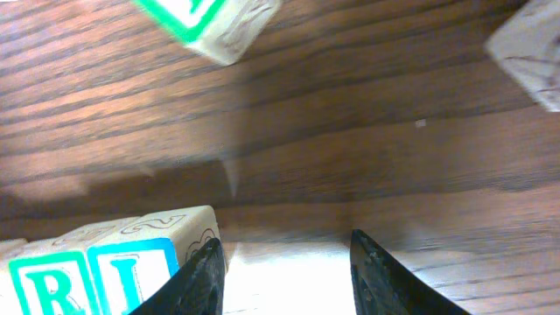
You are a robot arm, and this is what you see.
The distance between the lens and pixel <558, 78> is 2.8 inches.
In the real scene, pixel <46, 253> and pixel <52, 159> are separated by 1.8 inches, point to point.
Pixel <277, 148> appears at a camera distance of 4.0 inches.
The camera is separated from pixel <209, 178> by 4.2 inches.
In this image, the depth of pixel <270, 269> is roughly 4.3 inches.
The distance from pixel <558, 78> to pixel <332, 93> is 2.3 inches.
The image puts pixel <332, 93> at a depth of 3.8 inches.
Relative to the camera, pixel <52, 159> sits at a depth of 4.7 inches.
